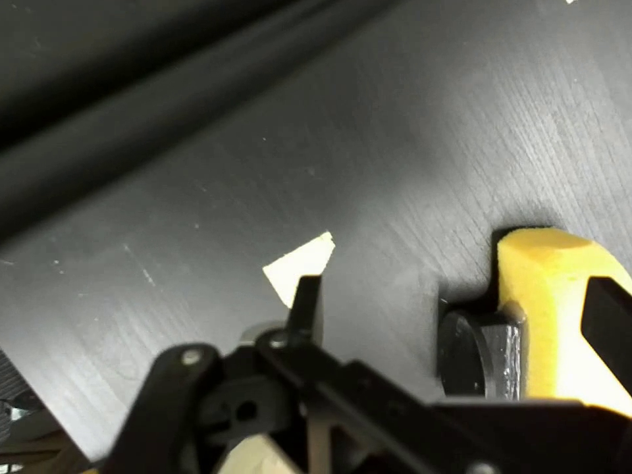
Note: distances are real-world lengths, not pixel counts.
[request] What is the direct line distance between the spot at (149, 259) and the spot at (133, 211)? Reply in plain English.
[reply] About 3.1 centimeters apart.
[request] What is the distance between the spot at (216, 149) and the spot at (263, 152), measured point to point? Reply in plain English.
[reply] I'd say 2.8 centimeters.
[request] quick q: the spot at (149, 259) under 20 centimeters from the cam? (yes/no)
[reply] no
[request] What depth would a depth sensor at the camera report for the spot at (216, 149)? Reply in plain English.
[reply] The spot at (216, 149) sits about 29.8 centimeters away.
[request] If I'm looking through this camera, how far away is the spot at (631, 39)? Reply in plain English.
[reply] Depth: 26.8 centimeters.
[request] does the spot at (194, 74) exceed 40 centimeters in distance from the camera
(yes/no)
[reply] no
